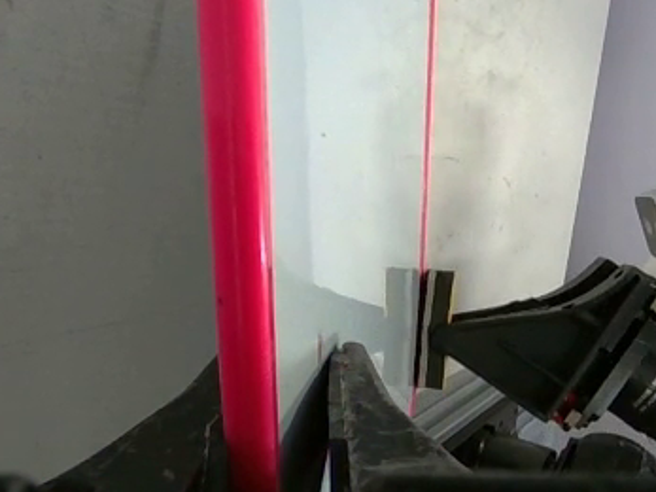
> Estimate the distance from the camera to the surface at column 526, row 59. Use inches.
21.9 inches.
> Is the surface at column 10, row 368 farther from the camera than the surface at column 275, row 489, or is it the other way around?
The surface at column 10, row 368.
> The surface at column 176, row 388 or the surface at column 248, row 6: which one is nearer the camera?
The surface at column 248, row 6.
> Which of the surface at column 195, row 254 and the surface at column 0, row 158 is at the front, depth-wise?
The surface at column 0, row 158.
